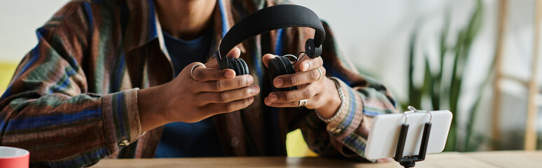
Q: Can you tell how far the black headphone near (267, 25) is from the camera in m? Use a full sentence.
A: From the lens, the black headphone near (267, 25) is about 1.06 m away.
Q: Let me know the depth of the headphone ear cup near (280, 70). I need it in m. Use a full sentence.
A: Relative to the camera, the headphone ear cup near (280, 70) sits at a depth of 1.14 m.
Q: distance the headphone ear cup near (280, 70) and the beaded bracelet near (339, 108)
I need it in m. Use a full sentence.
A: The headphone ear cup near (280, 70) and the beaded bracelet near (339, 108) are 0.19 m apart.
Q: The beaded bracelet near (339, 108) — depth in m? Use a full sentence.
A: Along the camera's viewing axis, the beaded bracelet near (339, 108) is 1.29 m out.
Q: depth of the surface at (318, 141) relative to the surface at (4, 123), how much more
I need it in m. Use a full sentence.
A: Along the optical axis, the surface at (318, 141) is offset behind the surface at (4, 123) by 0.19 m.
Q: Please compute the straight-line distance between the black headphone near (267, 25) and the surface at (417, 122). I need it in m. Use a full sentence.
A: The estimated distance from the surface at (417, 122) to the black headphone near (267, 25) is 0.32 m.
Q: Give me the range from the camera to the surface at (417, 122). I need it in m. Use a full sentence.
A: The camera's distance to the surface at (417, 122) comes out to 1.20 m.
Q: For this image, determine the depth of the surface at (53, 40). I need it in m. Use a full sentence.
A: In camera coordinates, the surface at (53, 40) has a depth of 1.36 m.
